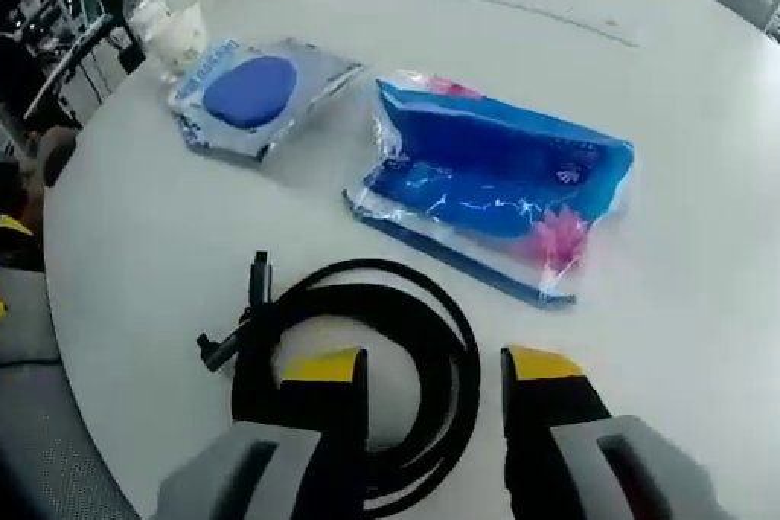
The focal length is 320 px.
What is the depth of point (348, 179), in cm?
17.8
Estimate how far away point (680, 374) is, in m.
0.107
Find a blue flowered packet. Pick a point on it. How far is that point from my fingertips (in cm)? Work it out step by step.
Where the fingertips would meet: at (458, 346), depth ~ 12.8 cm
Blue flowered packet: at (492, 185), depth ~ 15.4 cm
Ahead = object depth - fingertip depth = 15.4 - 12.8 = 2.6 cm
Right of the fingertips ~ 1.8 cm
Down from the fingertips ~ -7.0 cm
Distance = sqrt(ahead**2 + right**2 + down**2) = sqrt(2.6**2 + 1.8**2 + (-7.0)**2) = 7.7 cm
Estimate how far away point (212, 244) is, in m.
0.161
